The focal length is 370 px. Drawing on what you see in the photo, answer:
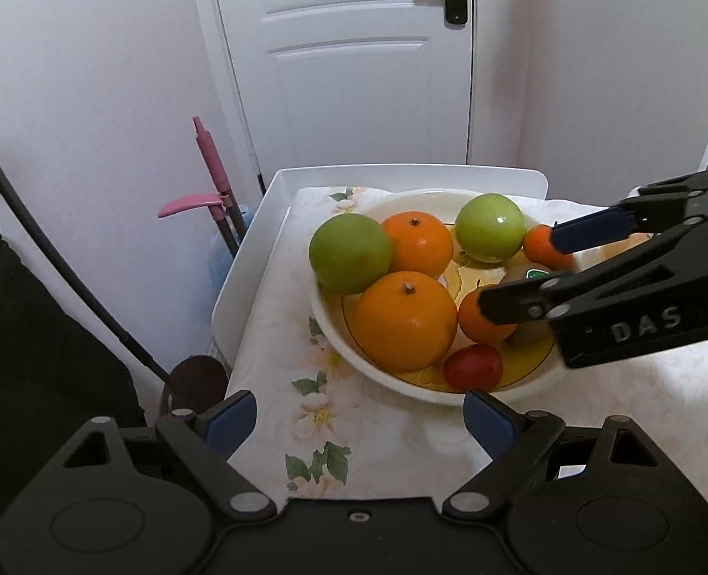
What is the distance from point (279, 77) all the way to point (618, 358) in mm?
1236

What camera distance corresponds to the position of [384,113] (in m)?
1.129

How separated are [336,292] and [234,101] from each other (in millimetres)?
1146

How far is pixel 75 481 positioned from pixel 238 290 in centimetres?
21.2

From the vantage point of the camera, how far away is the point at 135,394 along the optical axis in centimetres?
54.4

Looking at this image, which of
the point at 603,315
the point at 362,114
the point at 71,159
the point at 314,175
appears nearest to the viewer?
the point at 603,315

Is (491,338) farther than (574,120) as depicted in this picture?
No

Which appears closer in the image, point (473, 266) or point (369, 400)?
point (369, 400)

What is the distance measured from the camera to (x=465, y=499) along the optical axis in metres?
0.059

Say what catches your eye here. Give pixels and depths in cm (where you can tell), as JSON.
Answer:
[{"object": "small orange", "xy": [474, 322]}, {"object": "white tray", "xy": [244, 284], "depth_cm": 26.9}, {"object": "cream bowl", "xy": [419, 389], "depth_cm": 18.9}]

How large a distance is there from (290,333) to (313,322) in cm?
1.8

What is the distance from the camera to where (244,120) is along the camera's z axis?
1169 millimetres

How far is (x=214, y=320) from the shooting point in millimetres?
232

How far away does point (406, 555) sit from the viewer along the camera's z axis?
4.6 cm

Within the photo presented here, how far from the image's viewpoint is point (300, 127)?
1189mm

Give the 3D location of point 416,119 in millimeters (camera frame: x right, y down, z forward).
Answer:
(203, -558, 1137)

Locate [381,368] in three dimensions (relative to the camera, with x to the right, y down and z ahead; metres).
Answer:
(0.016, 0.048, 0.220)

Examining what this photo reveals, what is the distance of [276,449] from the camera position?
202 millimetres
